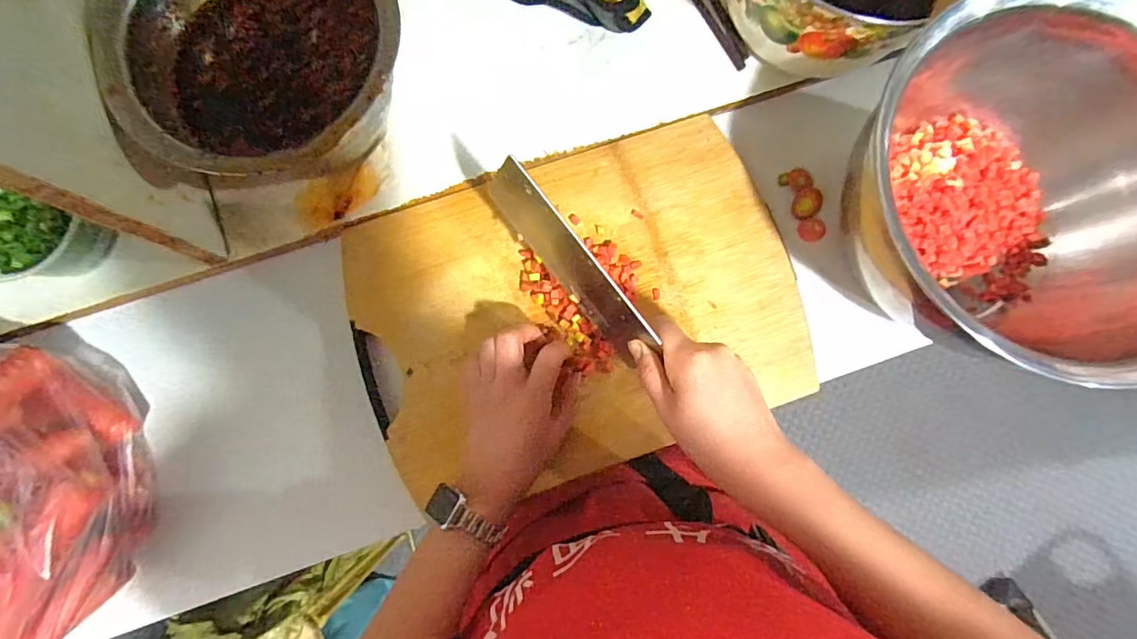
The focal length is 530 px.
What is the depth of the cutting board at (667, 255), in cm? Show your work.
Edge pixels: (387, 429), (800, 291)
Real size ~ 38.9 cm
Size in the image = sqrt((800 - 387)**2 + (429 - 291)**2) = 435 px
Depth = focal length * real size / size in the image = 530 * 38.9 / 435 = 47.4 cm
